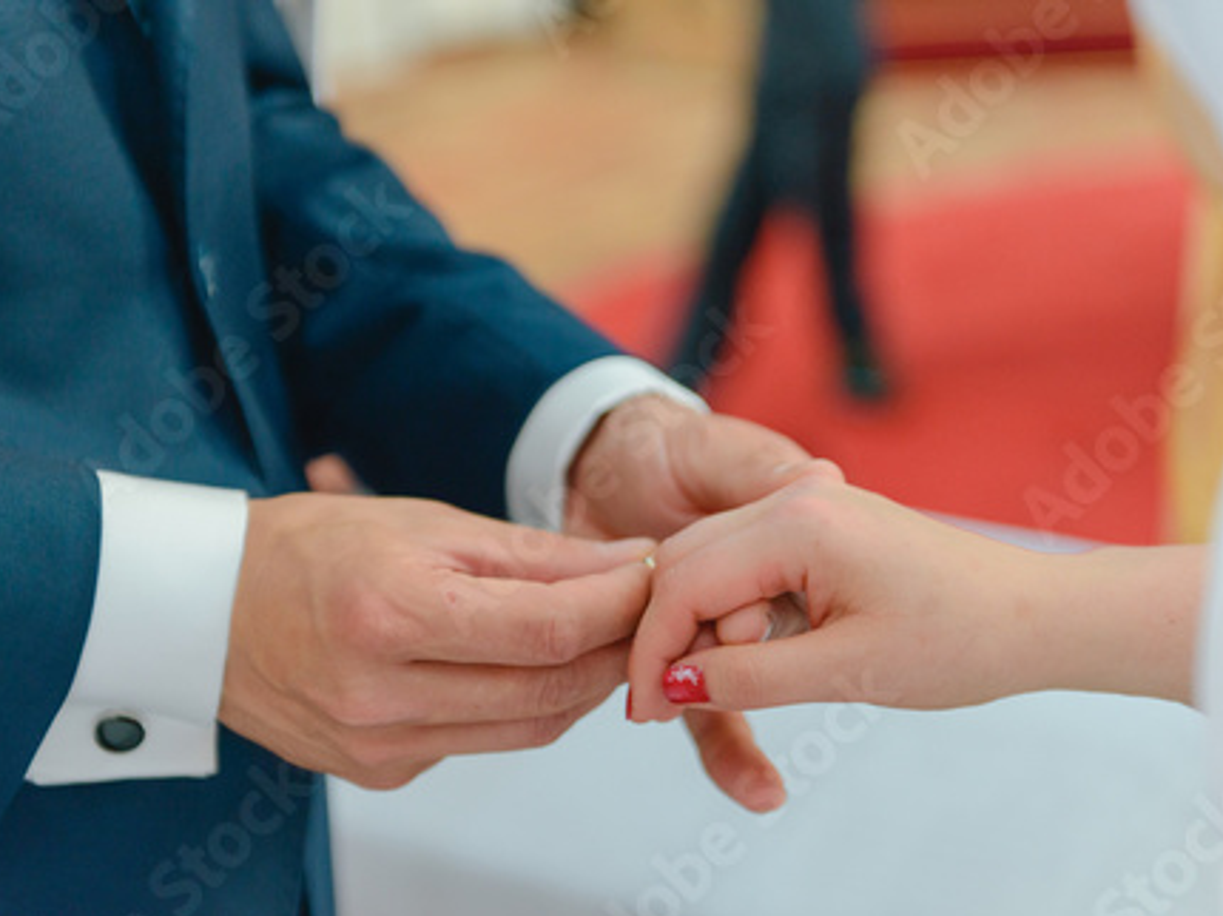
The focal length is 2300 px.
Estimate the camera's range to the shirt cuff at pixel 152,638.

26.7 in.

